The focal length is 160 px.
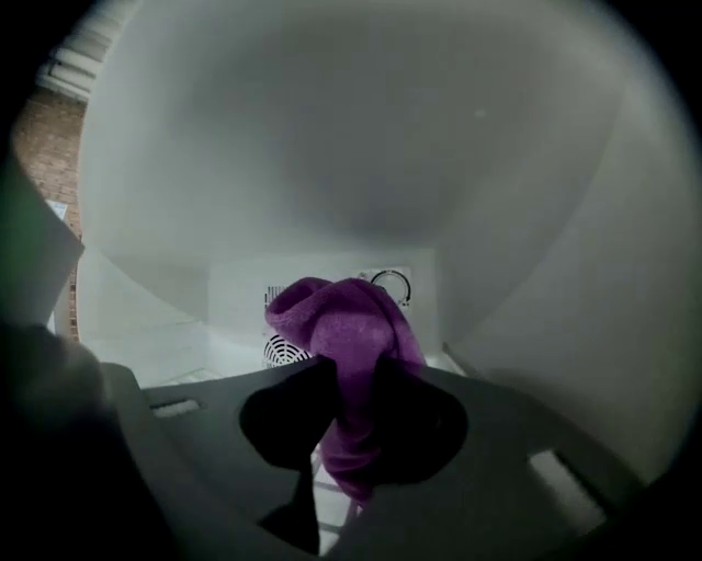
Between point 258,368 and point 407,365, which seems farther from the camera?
point 258,368

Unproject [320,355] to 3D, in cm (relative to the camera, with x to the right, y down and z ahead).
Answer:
(-2.0, 4.7, 9.3)

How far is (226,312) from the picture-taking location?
210 mm

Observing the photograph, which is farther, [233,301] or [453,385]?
[233,301]

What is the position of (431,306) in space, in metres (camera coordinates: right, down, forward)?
(0.080, 0.030, 0.162)

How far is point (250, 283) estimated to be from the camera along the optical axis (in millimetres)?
204

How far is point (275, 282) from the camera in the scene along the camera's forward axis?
19.8 centimetres

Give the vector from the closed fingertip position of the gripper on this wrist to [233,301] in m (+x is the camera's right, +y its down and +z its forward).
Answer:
(-0.170, -0.017, 0.103)

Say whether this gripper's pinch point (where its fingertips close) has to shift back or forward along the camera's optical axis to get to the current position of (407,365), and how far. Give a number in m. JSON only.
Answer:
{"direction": "back", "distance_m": 0.026}

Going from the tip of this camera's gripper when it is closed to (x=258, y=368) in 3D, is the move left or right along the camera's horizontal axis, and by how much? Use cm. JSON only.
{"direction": "left", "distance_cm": 12.6}

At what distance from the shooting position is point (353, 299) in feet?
0.30

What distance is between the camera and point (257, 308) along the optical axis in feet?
0.66

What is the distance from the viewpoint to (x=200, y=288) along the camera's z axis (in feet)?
0.69

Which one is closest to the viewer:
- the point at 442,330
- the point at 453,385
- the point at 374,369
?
the point at 453,385

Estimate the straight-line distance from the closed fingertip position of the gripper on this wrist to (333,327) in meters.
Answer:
0.03

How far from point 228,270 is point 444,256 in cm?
28.4

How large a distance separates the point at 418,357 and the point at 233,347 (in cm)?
25.4

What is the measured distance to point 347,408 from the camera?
0.304 ft

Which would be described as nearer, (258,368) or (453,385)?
(453,385)

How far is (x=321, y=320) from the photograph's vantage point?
9.4 centimetres

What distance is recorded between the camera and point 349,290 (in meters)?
0.09

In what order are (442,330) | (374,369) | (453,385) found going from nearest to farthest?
(453,385) → (374,369) → (442,330)

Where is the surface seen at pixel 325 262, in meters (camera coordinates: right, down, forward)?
(-0.033, -0.017, 0.187)

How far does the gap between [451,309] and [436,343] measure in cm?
3.9

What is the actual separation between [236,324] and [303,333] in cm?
18.2

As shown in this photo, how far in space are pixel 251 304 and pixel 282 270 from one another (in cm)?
6.8

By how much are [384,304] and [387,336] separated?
0.02 metres
